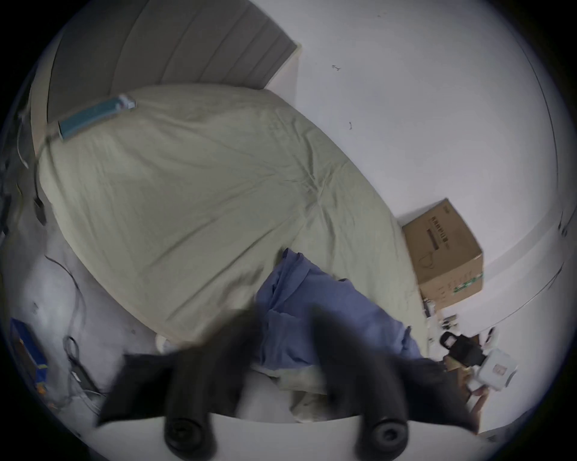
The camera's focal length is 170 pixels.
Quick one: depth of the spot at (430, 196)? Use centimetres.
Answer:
102.6 centimetres
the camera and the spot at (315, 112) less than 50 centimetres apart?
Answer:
No
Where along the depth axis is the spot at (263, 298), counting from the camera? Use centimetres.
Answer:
18.8 centimetres
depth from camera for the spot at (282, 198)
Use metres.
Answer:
0.311 metres
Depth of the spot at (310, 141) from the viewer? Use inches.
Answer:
25.4 inches
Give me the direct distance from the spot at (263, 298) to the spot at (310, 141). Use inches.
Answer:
25.8 inches
